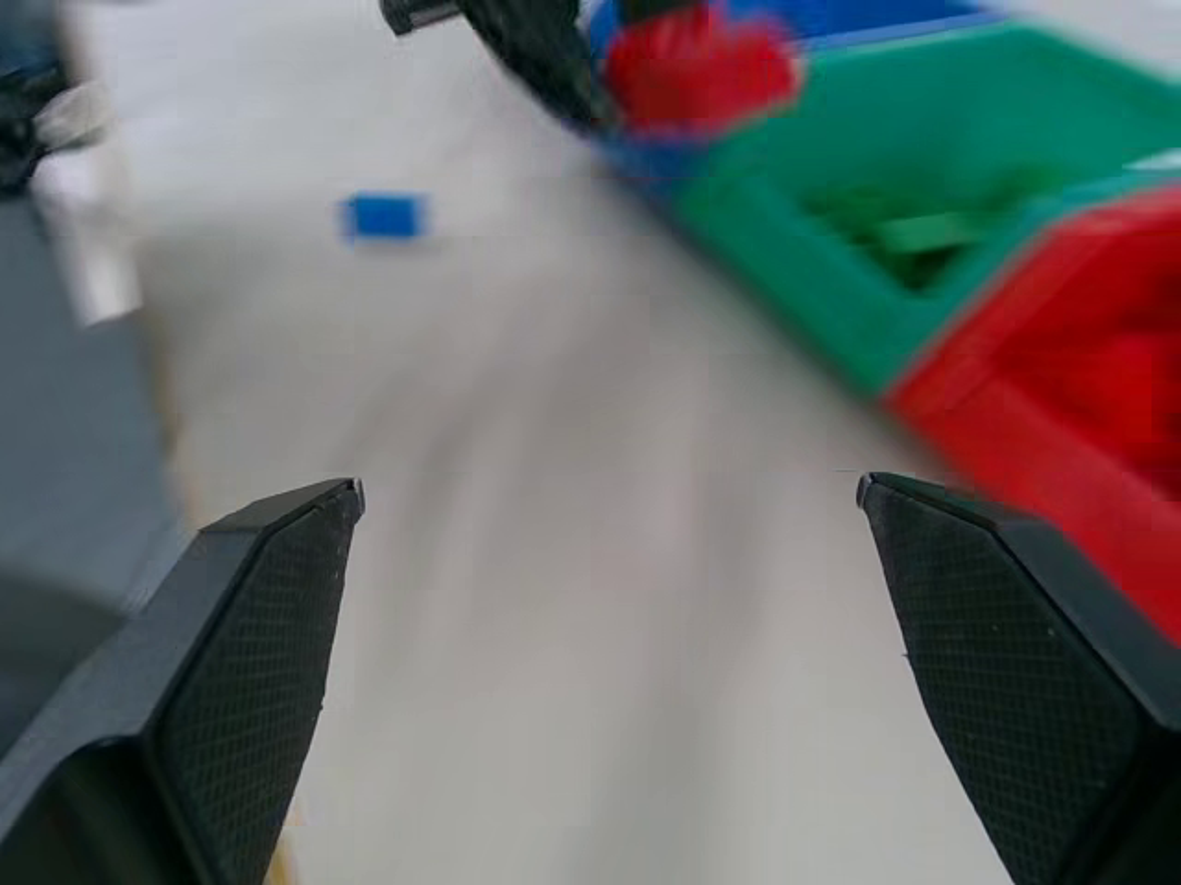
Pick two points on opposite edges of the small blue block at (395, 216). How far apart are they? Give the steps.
True size ≈ 3.3 cm
Opposite edges: (345, 216), (425, 216)
Size in the image = 425 - 345 = 80 px
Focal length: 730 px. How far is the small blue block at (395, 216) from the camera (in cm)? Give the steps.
Depth = focal length * true size / size in the image = 730 * 3.3 / 80 = 30.1 cm
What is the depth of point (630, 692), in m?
0.182
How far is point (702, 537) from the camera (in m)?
0.215
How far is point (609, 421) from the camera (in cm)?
24.6
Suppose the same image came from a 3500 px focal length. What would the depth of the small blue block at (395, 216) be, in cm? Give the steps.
Depth = focal length * true size / size in the image = 3500 * 3.3 / 80 = 144.4 cm
